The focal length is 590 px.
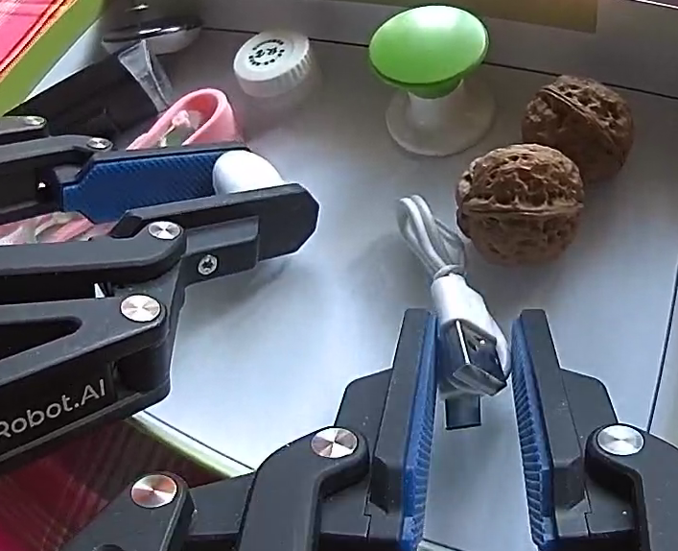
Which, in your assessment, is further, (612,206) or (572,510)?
(612,206)

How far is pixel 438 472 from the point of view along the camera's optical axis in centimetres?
12.8

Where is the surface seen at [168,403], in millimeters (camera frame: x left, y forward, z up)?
(47, 155, -35)

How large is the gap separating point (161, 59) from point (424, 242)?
151mm

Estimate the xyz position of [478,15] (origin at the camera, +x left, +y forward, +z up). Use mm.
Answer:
(-41, 166, 80)

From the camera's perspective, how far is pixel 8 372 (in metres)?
0.079

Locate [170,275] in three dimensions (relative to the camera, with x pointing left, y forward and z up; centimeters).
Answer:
(3.4, 11.6, -0.1)

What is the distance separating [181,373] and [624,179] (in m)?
0.134

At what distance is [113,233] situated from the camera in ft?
0.409

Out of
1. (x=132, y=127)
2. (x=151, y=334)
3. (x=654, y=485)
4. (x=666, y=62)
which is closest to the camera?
(x=654, y=485)

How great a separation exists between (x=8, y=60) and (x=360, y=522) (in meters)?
0.317

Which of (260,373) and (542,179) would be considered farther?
(260,373)

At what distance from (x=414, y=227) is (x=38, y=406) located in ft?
0.330

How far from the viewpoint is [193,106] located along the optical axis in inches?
7.31

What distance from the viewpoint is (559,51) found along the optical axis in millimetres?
161

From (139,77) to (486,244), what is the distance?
13.4 cm

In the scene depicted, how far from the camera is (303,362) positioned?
15.0 cm

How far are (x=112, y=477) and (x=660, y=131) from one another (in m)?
0.186

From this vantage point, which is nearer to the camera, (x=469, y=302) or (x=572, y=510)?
(x=572, y=510)

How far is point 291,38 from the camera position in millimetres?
183

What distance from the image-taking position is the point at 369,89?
18.9 centimetres

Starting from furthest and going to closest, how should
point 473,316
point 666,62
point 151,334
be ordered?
1. point 666,62
2. point 473,316
3. point 151,334

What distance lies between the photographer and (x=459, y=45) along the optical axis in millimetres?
147
